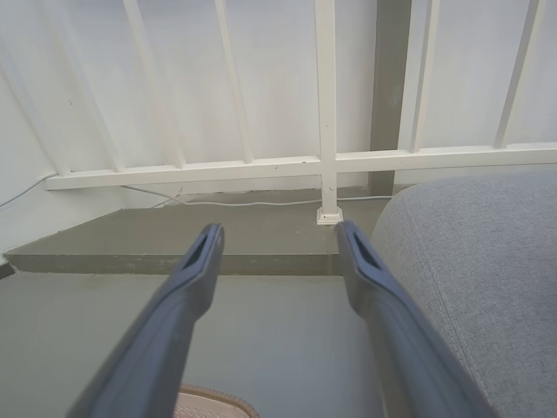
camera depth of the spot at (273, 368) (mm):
543
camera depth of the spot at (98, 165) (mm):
901
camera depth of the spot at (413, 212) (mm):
377
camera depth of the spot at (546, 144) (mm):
632
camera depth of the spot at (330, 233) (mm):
750
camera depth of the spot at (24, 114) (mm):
735
